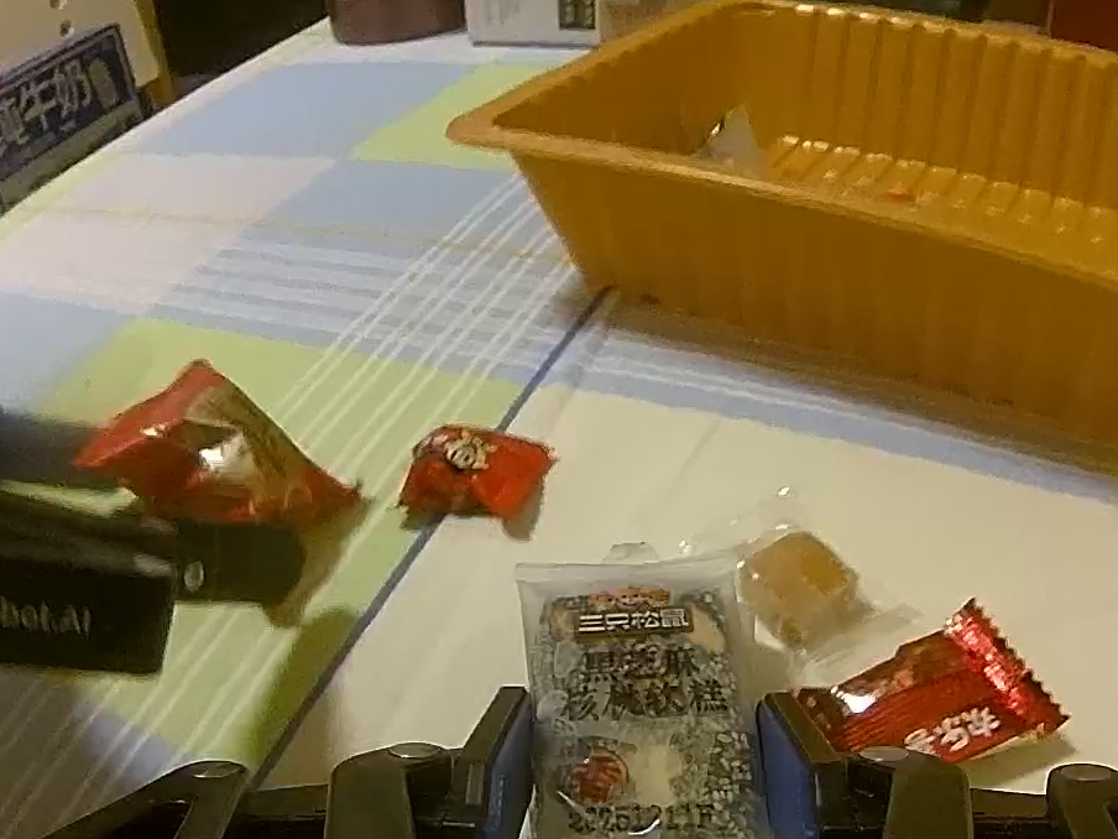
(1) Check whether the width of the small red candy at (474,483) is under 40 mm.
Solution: Yes
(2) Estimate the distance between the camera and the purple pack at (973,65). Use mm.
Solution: I don't see a purple pack.
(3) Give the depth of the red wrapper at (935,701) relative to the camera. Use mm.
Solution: 172 mm
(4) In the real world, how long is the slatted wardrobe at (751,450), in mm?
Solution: I can't see the slatted wardrobe here.
